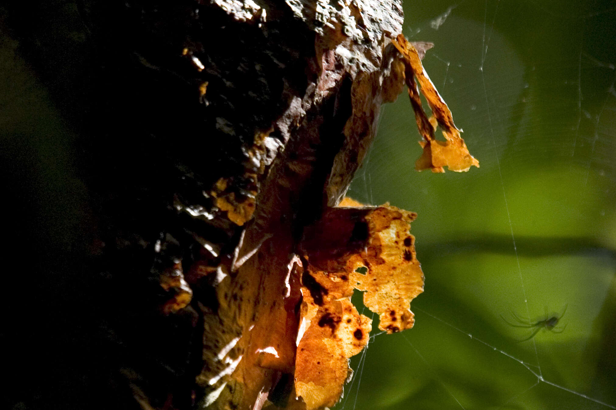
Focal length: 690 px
Operator: Estimate the distance from the camera to the orange bark strip at (x=332, y=288). I need it in millimetres. A rough figure will do.
Robot: 185
Operator: Which of these two is further from the camera: the spider, the curled bark flake at (x=439, y=118)?
Robot: spider
Operator: Distance of the spot at pixel (x=555, y=8) from the lens? I need it in millimetres. A rough figure will do.
Robot: 300
Operator: How far away from the viewer does the spot at pixel (x=30, y=31) sit? I need it in millimetres. A rough figure will do.
Robot: 143
Operator: What's the spatial distance between the spot at pixel (x=462, y=338) and the curled bark flake at (x=439, y=118)? I need it in millimetres. A rough figure will do.
Robot: 101
Operator: Is the distance from the camera to the spot at pixel (x=462, y=338) smaller than the distance from the camera to the spot at pixel (x=15, y=63)? (Y/N)
Robot: N
